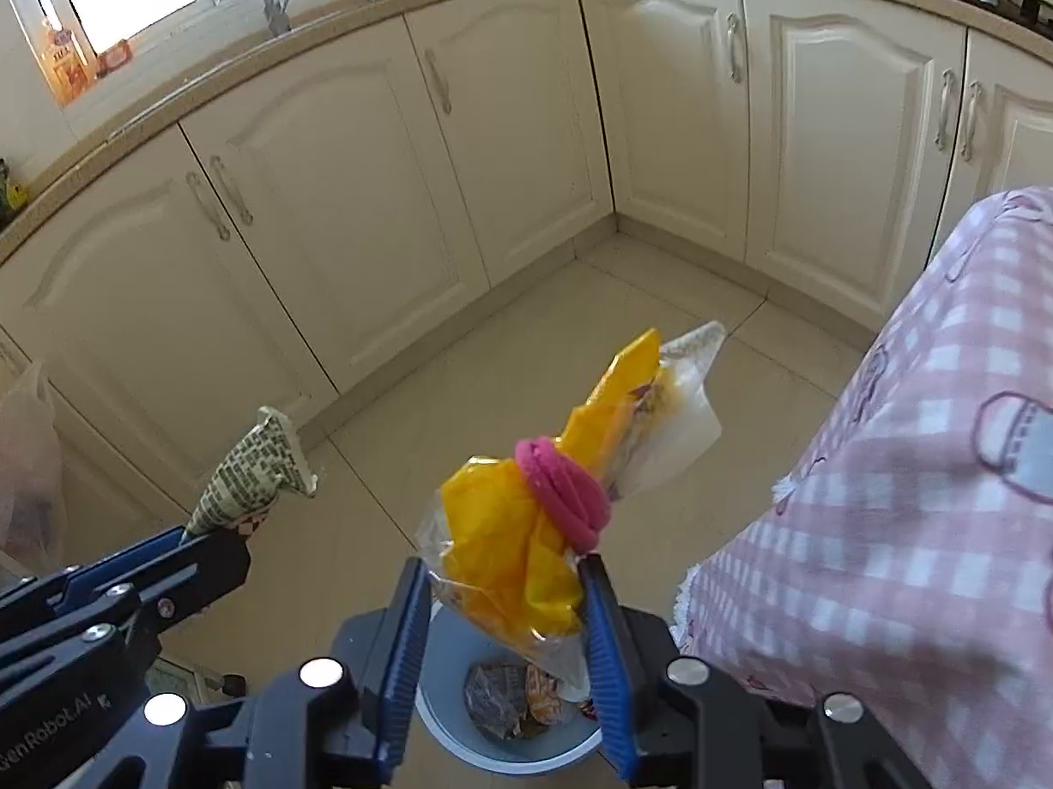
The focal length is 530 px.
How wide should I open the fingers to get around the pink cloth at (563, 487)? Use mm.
13
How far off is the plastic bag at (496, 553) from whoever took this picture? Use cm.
11.2
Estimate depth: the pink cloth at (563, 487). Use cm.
11.4
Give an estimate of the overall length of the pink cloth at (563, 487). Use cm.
2.7
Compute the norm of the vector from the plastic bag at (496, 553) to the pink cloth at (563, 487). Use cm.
2.0
